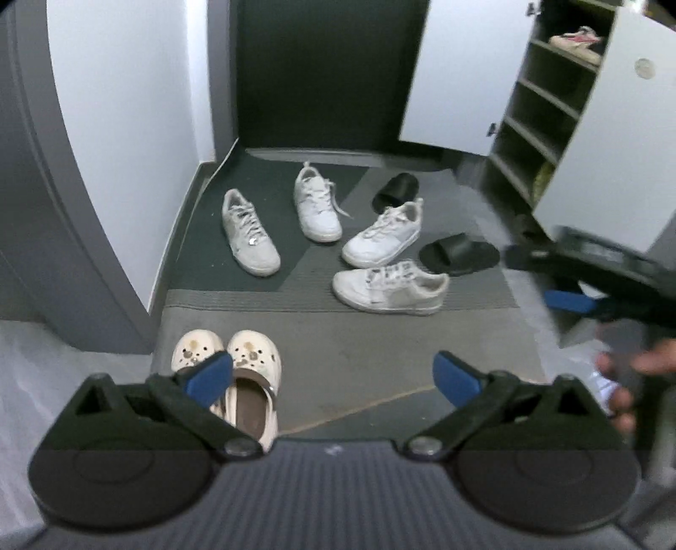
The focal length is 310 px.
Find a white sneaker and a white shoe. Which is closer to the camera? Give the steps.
White sneaker: at (395, 229), depth ≈ 82.6 cm
White shoe: at (400, 287), depth ≈ 69.9 cm
Depths: 69.9 < 82.6
Closer: white shoe
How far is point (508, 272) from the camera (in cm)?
91.4
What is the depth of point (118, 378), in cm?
55.6
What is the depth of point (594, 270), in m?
0.149
